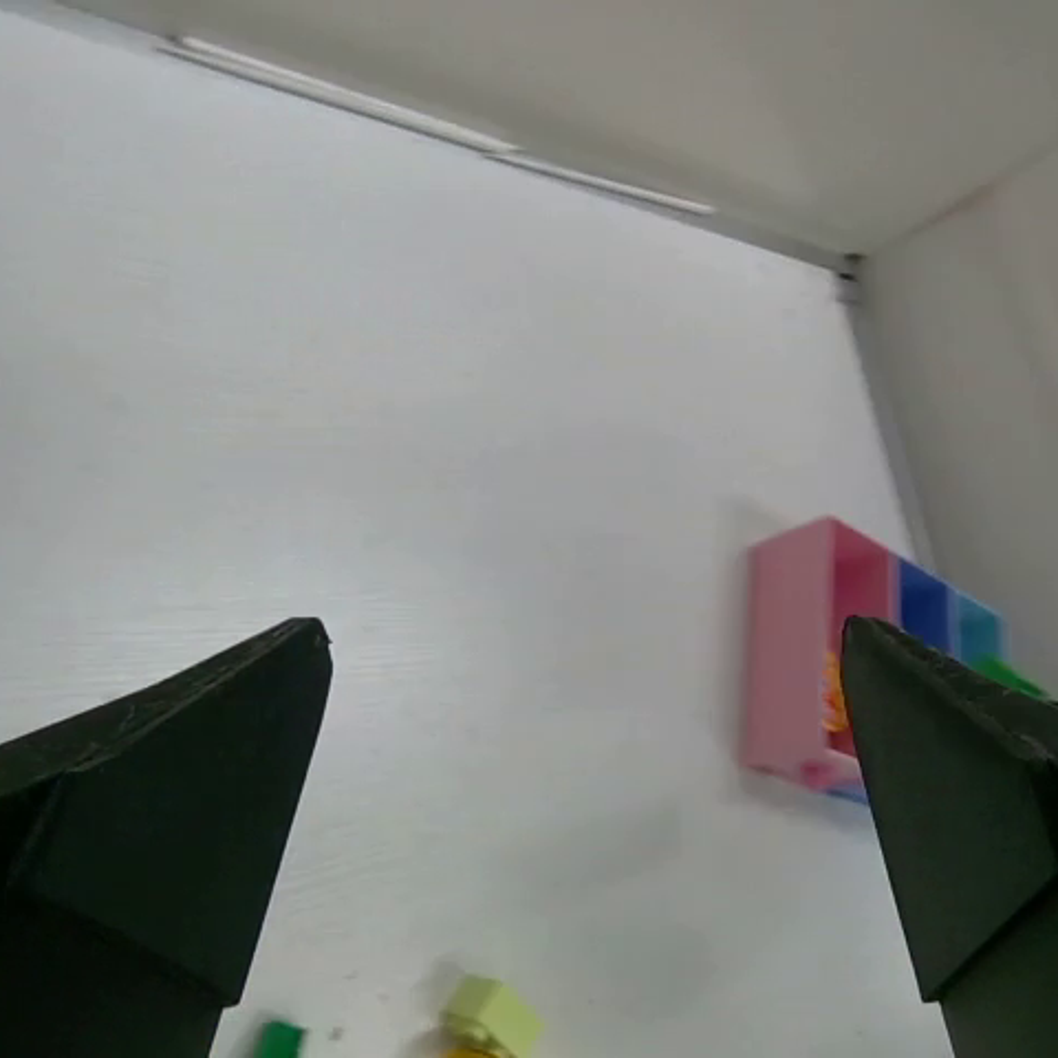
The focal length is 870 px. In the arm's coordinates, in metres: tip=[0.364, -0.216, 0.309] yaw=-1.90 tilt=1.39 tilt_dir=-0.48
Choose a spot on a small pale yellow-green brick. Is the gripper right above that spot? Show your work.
Small pale yellow-green brick: pixel (486, 1015)
Where the gripper would land: (146, 814)
Offset right in the image ≈ 0.150 m
Offset up in the image ≈ -0.077 m
Image right, in the arm's axes = (cos(yaw), sin(yaw)) = (cos(-1.90), sin(-1.90)) = (-0.323, -0.946)
Image up, in the arm's axes = (-sin(yaw), cos(yaw)) = (0.946, -0.323)
Move = offset right × image right + offset up × image up = 0.150 × (-0.323, -0.946) + (-0.077) × (0.946, -0.323) = (-0.121, -0.117) m
New position = tip + move = (0.364, -0.216) + (-0.121, -0.117) = (0.243, -0.333) m
Distance to move = √((-0.121)² + (-0.117)²) = 0.168 m
Lined up (within 0.02 m)? 0.168 ≥ 0.02, so no
